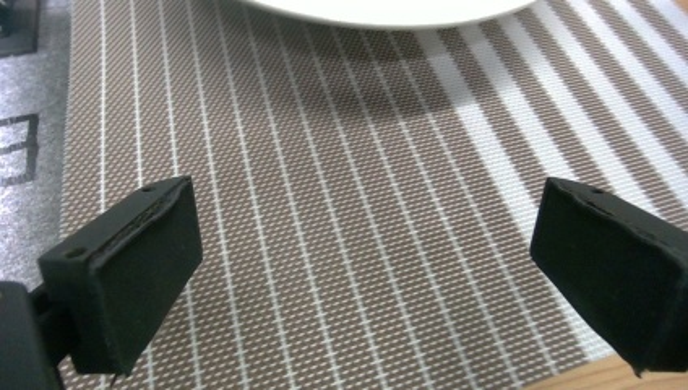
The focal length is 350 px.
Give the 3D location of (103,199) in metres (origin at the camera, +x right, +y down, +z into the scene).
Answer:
(-0.085, 0.001, 0.123)

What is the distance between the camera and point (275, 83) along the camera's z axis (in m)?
0.151

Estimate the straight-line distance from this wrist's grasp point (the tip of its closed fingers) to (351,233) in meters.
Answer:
0.017

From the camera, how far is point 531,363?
0.107 m

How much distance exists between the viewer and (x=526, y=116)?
0.494ft

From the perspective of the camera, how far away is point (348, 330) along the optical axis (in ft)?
0.356

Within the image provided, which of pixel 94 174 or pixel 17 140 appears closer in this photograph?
pixel 94 174

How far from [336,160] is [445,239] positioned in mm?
50

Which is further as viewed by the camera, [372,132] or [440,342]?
[372,132]

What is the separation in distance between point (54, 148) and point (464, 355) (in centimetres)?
108.4

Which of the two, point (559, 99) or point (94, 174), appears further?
point (559, 99)

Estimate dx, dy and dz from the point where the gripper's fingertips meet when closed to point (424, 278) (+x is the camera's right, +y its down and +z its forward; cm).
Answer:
(1.7, 2.6, 0.5)

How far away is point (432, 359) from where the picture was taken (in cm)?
10.6

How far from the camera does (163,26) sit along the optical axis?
0.532 feet

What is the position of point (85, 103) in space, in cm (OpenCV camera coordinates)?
(-10.4, -3.7, 14.1)

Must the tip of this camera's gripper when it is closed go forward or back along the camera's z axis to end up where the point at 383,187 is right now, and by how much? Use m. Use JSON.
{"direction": "forward", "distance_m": 0.020}

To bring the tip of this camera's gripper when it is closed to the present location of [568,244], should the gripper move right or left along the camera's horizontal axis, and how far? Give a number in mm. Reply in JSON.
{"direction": "right", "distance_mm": 41}

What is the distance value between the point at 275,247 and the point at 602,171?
0.431ft

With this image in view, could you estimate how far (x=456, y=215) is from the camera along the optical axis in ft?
0.419

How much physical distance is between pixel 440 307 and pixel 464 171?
2.11 inches

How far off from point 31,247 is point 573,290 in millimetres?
998

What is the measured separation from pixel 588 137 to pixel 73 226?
20.0cm

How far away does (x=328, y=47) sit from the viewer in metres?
0.162

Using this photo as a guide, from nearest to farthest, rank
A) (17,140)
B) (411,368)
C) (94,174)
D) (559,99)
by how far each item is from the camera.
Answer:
(411,368)
(94,174)
(559,99)
(17,140)

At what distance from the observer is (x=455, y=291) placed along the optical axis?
0.116 meters

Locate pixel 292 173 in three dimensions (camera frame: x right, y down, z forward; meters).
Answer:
(-0.019, -0.008, 0.132)

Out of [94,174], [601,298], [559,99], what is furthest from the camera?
[559,99]
